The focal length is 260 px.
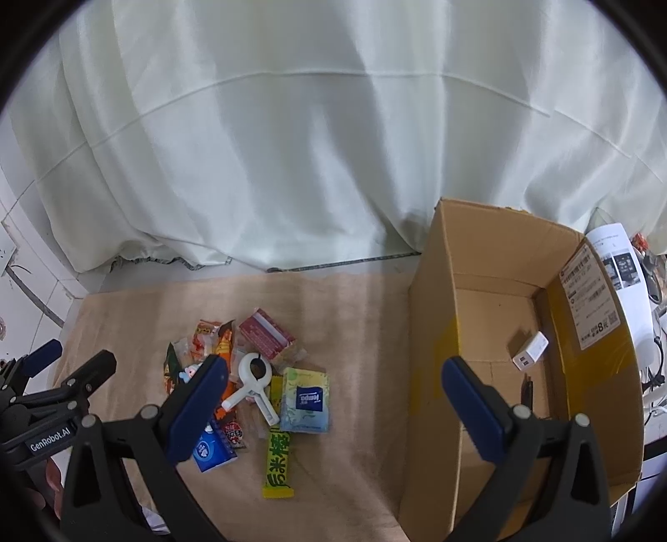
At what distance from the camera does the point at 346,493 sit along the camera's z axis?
0.713 ft

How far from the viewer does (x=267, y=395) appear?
277 mm

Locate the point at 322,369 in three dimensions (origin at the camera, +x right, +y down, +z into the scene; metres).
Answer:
(-0.016, 0.108, 0.313)

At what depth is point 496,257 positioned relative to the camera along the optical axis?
29.5 centimetres

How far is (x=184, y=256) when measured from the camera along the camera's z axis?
1.356ft

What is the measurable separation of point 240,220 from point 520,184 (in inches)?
17.32

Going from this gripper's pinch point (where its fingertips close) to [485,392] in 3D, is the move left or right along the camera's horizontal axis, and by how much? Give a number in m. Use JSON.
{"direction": "right", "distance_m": 0.054}

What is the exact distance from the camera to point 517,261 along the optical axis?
293 millimetres

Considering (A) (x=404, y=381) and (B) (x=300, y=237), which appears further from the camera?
(B) (x=300, y=237)

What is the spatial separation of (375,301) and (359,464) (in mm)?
223

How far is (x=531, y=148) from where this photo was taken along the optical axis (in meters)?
0.228

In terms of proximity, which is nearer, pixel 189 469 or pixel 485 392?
pixel 485 392

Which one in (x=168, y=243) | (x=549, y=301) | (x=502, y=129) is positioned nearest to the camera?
(x=502, y=129)

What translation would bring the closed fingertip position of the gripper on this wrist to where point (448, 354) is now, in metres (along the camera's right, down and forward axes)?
(0.082, 0.015, 0.040)

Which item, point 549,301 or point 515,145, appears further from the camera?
point 549,301

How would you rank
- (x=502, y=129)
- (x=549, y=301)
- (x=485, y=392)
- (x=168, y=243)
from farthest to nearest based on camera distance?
(x=168, y=243)
(x=549, y=301)
(x=502, y=129)
(x=485, y=392)

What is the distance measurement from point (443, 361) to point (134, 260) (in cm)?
63.2

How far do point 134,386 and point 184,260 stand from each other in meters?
0.261

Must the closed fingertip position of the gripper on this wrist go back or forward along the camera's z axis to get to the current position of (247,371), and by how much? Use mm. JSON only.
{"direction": "forward", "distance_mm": 146}

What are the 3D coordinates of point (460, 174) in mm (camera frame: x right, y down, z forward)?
(181, -158, 313)

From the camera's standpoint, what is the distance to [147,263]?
1.512 ft

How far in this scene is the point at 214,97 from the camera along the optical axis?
229 millimetres

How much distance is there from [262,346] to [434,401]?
20.5cm

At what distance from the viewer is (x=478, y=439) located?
68mm

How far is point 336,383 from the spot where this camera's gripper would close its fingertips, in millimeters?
192

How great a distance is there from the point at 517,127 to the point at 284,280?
0.405m

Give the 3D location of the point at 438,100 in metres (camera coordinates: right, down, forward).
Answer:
(0.124, -0.219, 0.229)
